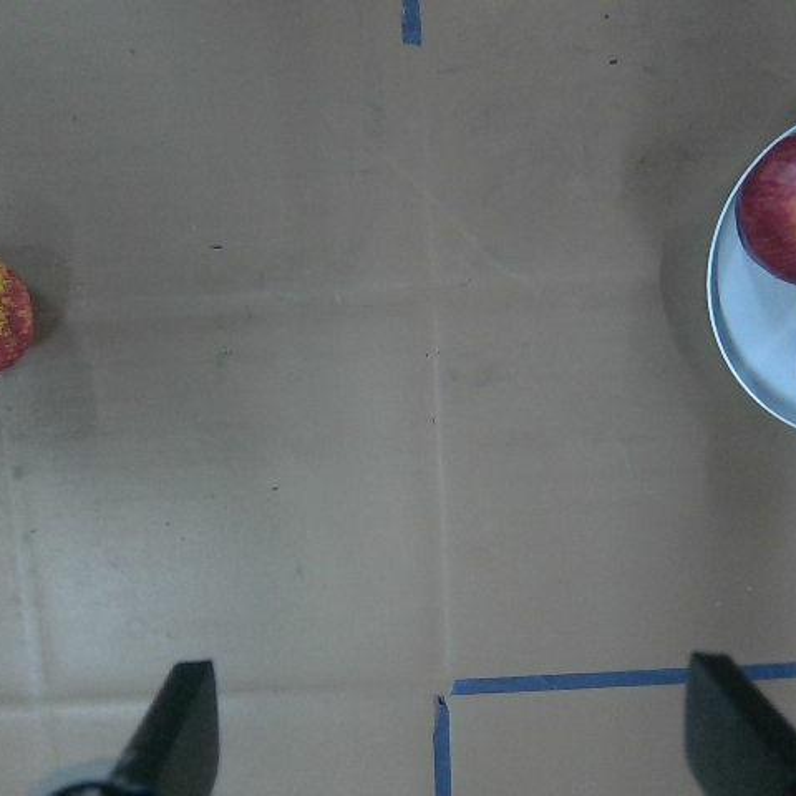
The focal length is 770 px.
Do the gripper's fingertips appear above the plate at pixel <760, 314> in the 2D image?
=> no
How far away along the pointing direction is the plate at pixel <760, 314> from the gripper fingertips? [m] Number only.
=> 0.280
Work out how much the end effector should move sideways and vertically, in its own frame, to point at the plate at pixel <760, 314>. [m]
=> right by 0.193, then up by 0.074
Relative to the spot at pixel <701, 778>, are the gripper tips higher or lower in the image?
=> higher
